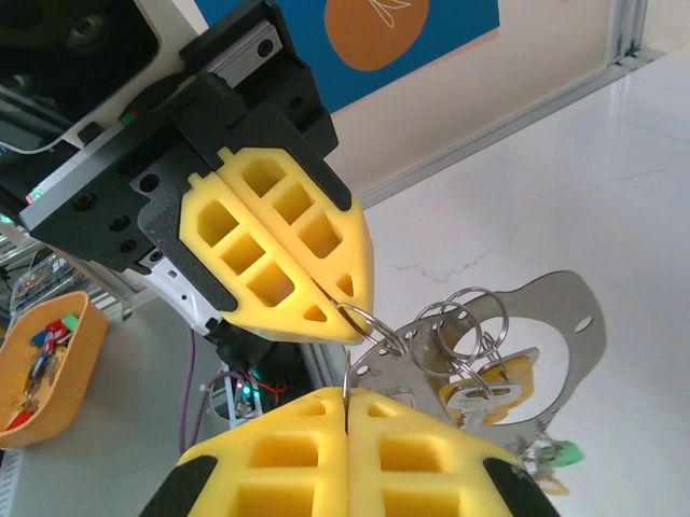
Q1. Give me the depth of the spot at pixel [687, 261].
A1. Roughly 46.6 centimetres from the viewpoint.

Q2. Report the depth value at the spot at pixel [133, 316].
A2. The camera is 74.3 centimetres from the spot at pixel [133, 316].

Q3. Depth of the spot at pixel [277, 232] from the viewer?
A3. About 11.8 centimetres.

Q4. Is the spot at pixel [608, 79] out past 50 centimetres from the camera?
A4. Yes.

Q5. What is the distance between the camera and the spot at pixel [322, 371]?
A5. That's 54.1 centimetres.

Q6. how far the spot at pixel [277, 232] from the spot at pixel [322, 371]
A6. I'd say 44.9 centimetres.

